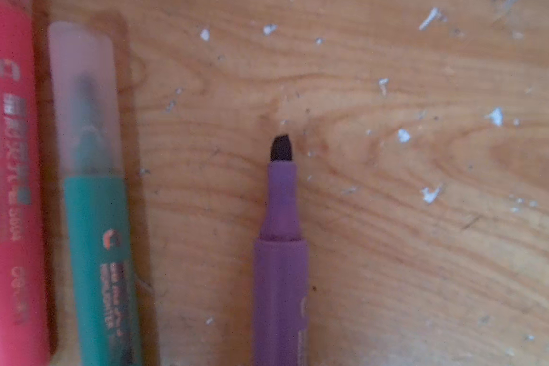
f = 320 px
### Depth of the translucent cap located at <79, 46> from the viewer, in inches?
3.4 inches

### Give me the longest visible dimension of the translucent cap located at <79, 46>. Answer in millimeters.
38 millimeters

